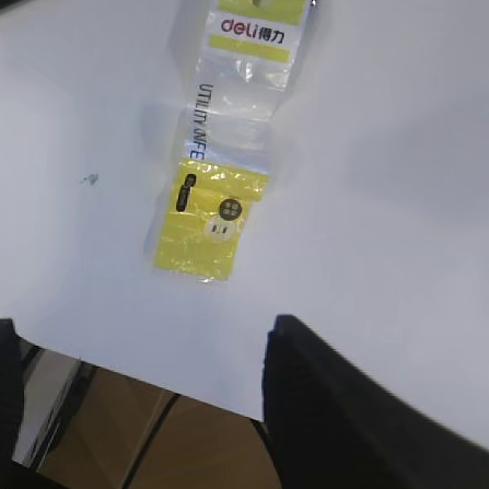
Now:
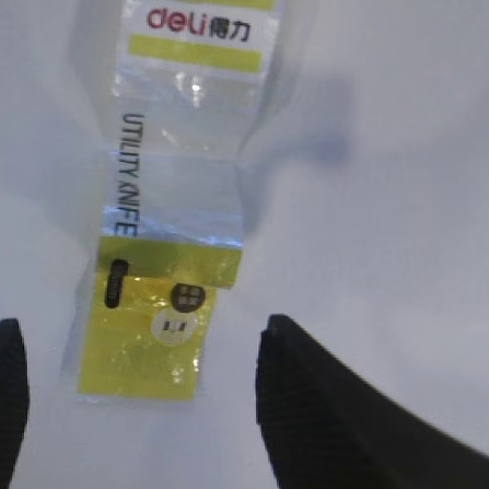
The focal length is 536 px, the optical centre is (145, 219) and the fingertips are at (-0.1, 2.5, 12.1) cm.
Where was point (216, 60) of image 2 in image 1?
[261, 54]
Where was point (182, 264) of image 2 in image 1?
[230, 182]
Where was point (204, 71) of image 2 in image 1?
[253, 60]
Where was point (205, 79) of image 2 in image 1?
[253, 65]
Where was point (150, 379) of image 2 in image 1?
[199, 263]
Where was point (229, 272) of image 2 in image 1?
[260, 190]
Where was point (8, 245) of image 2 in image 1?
[117, 164]
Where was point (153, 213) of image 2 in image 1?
[214, 148]
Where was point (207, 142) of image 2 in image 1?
[251, 107]
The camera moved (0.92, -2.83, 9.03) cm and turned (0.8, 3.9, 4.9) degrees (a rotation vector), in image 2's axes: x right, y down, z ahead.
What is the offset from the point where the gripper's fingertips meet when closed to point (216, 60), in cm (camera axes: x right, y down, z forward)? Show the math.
Same point in image 1: (261, 54)
Lens distortion: small
With the camera's turn undone = (261, 54) rotated by (-0.8, -3.9, -4.9) degrees = (209, 56)
Shift in x = 209 - 216 = -7 px, too small to triangulate
Depth ≈ 13.6 cm
Right of the camera = (x - centre x) × depth / focal length = (216 - 145) × 13.6 / 536 = 1.8 cm
Down from the camera = (y - centre y) × depth / focal length = (60 - 219) × 13.6 / 536 = -4.0 cm
From the fingertips = (right, down, depth) - fingertips = (1.8, -4.0, 13.6) - (-0.1, 2.5, 12.1) = (1.9, -6.5, 1.5) cm
Between the fingers? no
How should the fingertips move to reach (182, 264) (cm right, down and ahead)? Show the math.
Same point in image 1: (230, 182)
Lens distortion: small
With the camera's turn undone = (230, 182) rotated by (-0.8, -3.9, -4.9) degrees = (190, 184)
Shift in y = 184 - 264 = -80 px
Pixels from centre = 184 - 219 = -35 px
Depth = (focal length × move down - pixels from centre × move ahead) / shift = (536 × (-2.83) - (-35) × 9.03) / (-80) = (-1516.88 - (-316.05)) / (-80) = -1200.83 / (-80) = 15.0 cm
Right of the camera = (x - centre x) × depth / focal length = (182 - 145) × 15.0 / 536 = 1.0 cm
Down from the camera = (y - centre y) × depth / focal length = (264 - 219) × 15.0 / 536 = 1.3 cm
From the fingertips = (right, down, depth) - fingertips = (1.0, 1.3, 15.0) - (-0.1, 2.5, 12.1) = (1.1, -1.2, 2.9) cm
Between the fingers? no
